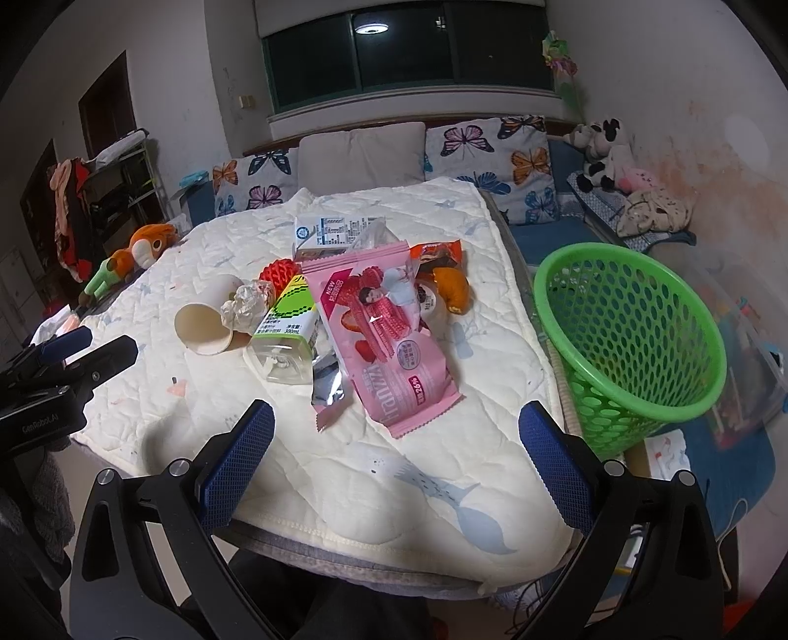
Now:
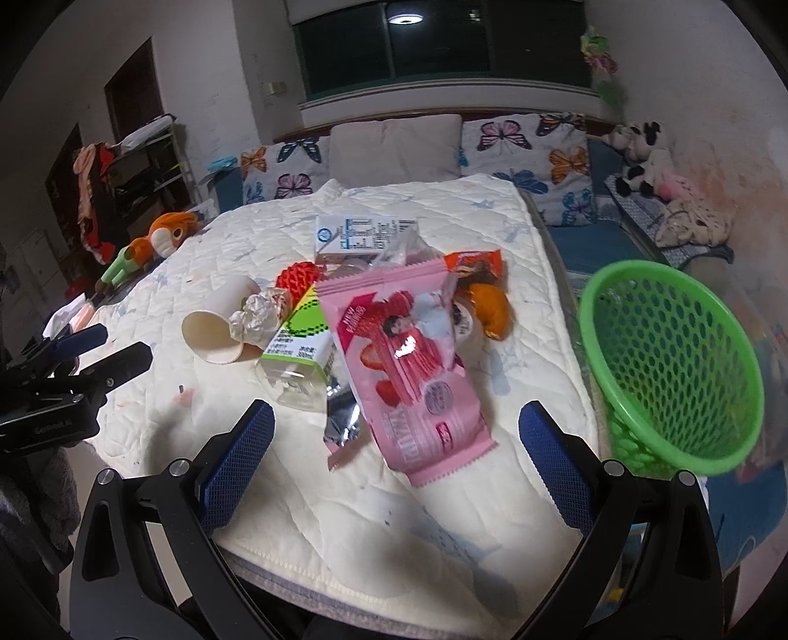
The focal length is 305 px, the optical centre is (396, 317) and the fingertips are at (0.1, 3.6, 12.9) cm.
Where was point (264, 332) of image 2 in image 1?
[253, 317]
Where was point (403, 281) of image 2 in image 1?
[374, 260]
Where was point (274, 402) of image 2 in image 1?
[264, 382]
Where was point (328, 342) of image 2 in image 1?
[311, 320]
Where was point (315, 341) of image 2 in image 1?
[300, 319]
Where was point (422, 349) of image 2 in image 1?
[392, 314]
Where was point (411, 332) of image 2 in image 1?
[382, 300]
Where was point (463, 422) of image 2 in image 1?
[432, 376]
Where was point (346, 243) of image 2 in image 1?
[322, 239]
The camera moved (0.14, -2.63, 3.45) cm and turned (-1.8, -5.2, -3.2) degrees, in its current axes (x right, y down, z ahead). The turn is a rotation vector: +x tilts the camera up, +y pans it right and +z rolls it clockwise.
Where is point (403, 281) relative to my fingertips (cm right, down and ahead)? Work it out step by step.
In image 1: (374, 260)
Lens distortion: small
Without the rotation = (374, 260) rotated by (1.8, 5.2, 3.2) degrees = (405, 250)
Disparity in y = 250 − 281 = -31 px
Pixels from centre = 250 − 317 = -67 px
Depth = (focal length × move down − pixels from centre × move ahead) / disparity = (305 × (-2.63) − (-67) × 3.45) / (-31) = (-802.15 − (-231.15)) / (-31) = -571 / (-31) = 18.4 cm
Right of the camera = (x − centre x) × depth / focal length = (403 − 396) × 18.4 / 305 = 0.4 cm
Down from the camera = (y − centre y) × depth / focal length = (281 − 317) × 18.4 / 305 = -2.2 cm
Offset = (right, down, depth) − fingertips = (0.4, -2.2, 18.4) − (0.1, 3.6, 12.9) = (0.3, -5.8, 5.5) cm
Would the fingertips close on that exact spot? no
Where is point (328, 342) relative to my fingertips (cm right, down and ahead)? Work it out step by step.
In image 1: (311, 320)
Lens distortion: small
Without the rotation = (311, 320) rotated by (1.8, 5.2, 3.2) degrees = (340, 307)
Disparity in y = 307 − 342 = -35 px
Pixels from centre = 307 − 317 = -10 px
Depth = (focal length × move down − pixels from centre × move ahead) / disparity = (305 × (-2.63) − (-10) × 3.45) / (-35) = (-802.15 − (-34.5)) / (-35) = -767.65 / (-35) = 21.9 cm
Right of the camera = (x − centre x) × depth / focal length = (328 − 396) × 21.9 / 305 = -4.9 cm
Down from the camera = (y − centre y) × depth / focal length = (342 − 317) × 21.9 / 305 = 1.8 cm
Offset = (right, down, depth) − fingertips = (-4.9, 1.8, 21.9) − (0.1, 3.6, 12.9) = (-5.0, -1.8, 9.0) cm
Would the fingertips close on that exact spot? no
